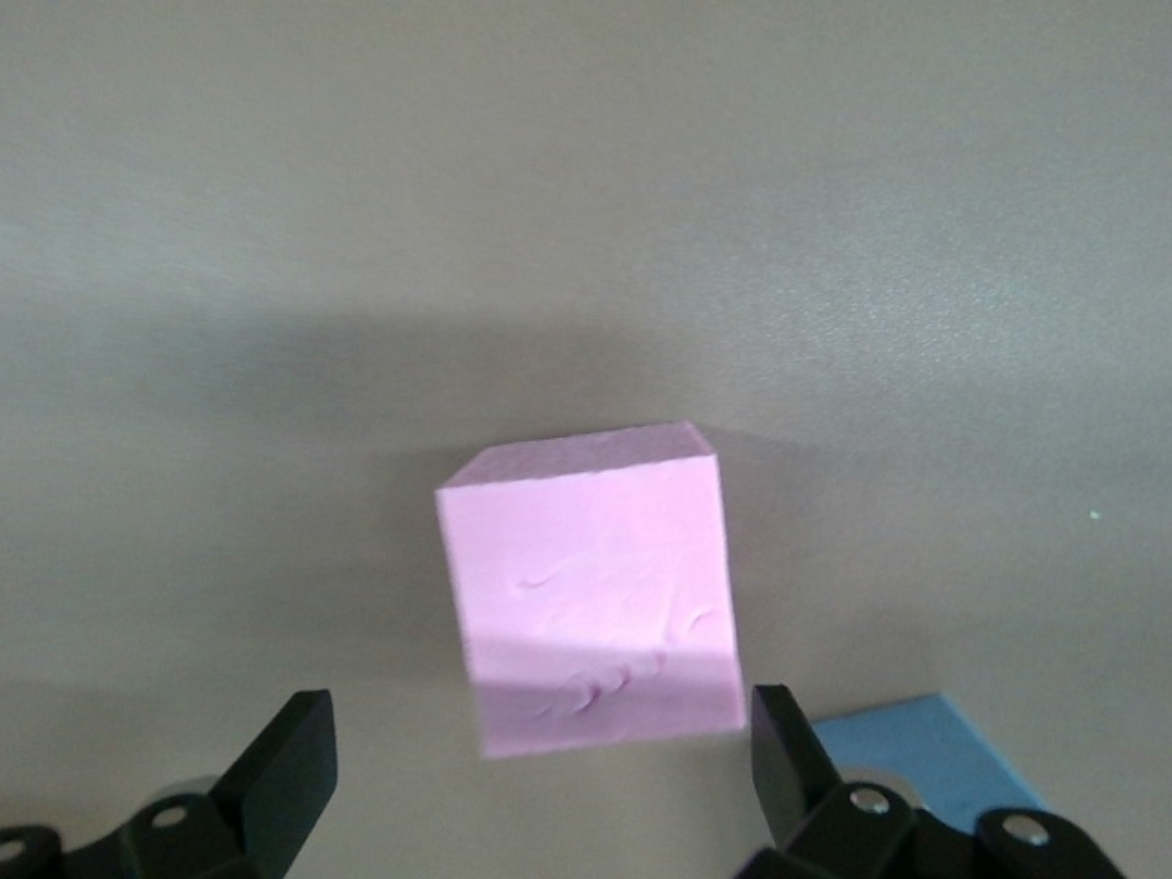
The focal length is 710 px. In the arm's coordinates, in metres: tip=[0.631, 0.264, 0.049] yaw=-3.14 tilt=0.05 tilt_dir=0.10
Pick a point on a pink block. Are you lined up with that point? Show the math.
Pink block: pixel (590, 586)
Where the gripper would land: (543, 700)
Offset right in the image ≈ 0.012 m
Offset up in the image ≈ 0.030 m
Image right, in the arm's axes = (cos(yaw), sin(yaw)) = (cos(-3.14), sin(-3.14)) = (-1.000, -0.002)
Image up, in the arm's axes = (-sin(yaw), cos(yaw)) = (0.002, -1.000)
Move = offset right × image right + offset up × image up = 0.012 × (-1.000, -0.002) + 0.030 × (0.002, -1.000) = (-0.012, -0.030) m
Target = tip + move = (0.631, 0.264) + (-0.012, -0.030) = (0.619, 0.234) m
Distance to move = √((-0.012)² + (-0.030)²) = 0.032 m
Lined up (within 0.02 m)? 0.032 ≥ 0.02, so no
